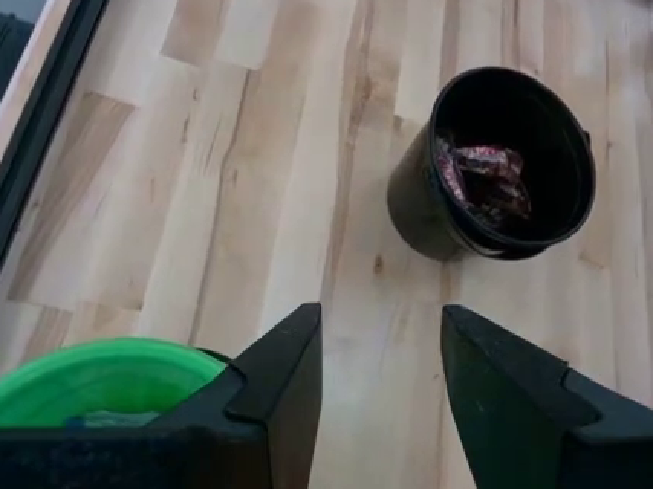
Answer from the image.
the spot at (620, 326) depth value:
0.493 m
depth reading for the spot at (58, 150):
0.381 m
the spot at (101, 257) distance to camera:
0.369 m
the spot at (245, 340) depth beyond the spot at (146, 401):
0.079 m
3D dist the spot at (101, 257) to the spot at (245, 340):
0.123 m
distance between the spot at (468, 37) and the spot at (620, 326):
0.346 m
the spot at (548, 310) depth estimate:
0.473 m
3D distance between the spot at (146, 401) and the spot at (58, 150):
0.207 m
